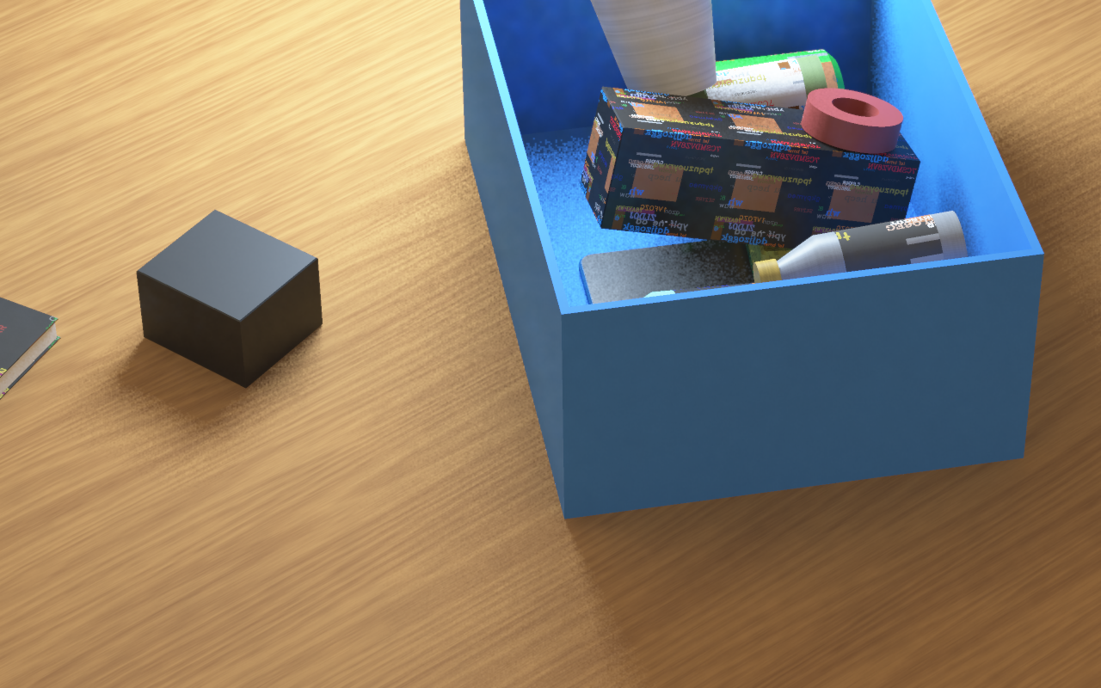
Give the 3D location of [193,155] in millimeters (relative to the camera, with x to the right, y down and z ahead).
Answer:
(-254, -135, 2536)

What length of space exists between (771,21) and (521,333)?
32.9cm

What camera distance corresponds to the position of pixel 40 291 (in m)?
2.424

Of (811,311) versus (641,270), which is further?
(641,270)

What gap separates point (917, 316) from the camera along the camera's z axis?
2.189 meters

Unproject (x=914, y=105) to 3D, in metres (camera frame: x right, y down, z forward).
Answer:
(0.249, -0.163, 2.433)

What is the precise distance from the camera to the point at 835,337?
86.14 inches

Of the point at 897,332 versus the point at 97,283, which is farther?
the point at 97,283

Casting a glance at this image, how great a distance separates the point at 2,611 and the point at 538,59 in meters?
0.583

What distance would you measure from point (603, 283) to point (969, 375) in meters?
0.294

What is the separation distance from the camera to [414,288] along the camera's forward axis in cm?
242.1

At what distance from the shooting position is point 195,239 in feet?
7.778

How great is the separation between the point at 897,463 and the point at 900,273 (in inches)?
6.23

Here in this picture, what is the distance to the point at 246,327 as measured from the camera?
2316 mm

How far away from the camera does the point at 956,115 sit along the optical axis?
2321mm

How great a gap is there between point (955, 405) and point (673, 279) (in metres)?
0.252

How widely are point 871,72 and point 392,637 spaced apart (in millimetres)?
626

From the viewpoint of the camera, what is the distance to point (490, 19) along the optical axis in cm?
247.4

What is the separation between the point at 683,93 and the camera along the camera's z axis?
2353 mm

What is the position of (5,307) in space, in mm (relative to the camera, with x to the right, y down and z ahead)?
(-365, -25, 2384)
